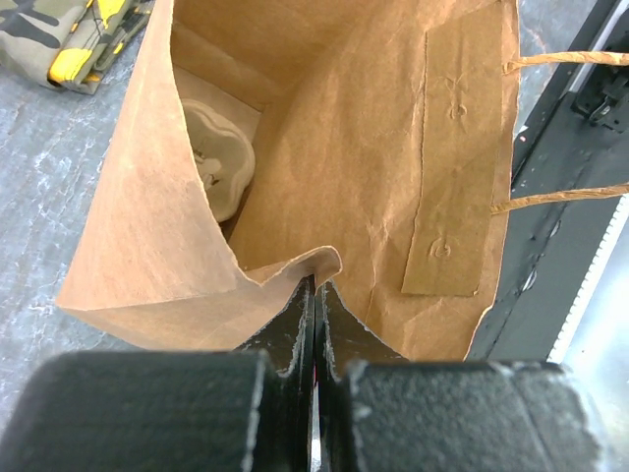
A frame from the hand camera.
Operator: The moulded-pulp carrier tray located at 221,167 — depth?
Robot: 0.374 metres or so.
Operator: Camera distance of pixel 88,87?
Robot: Its depth is about 0.433 metres.
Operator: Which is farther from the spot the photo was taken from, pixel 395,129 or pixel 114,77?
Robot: Pixel 114,77.
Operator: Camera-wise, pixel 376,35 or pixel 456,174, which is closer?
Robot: Pixel 456,174 sits closer.
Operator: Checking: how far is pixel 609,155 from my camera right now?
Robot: The depth is 0.463 metres.
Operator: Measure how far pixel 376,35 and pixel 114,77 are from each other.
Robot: They're about 0.341 metres apart.
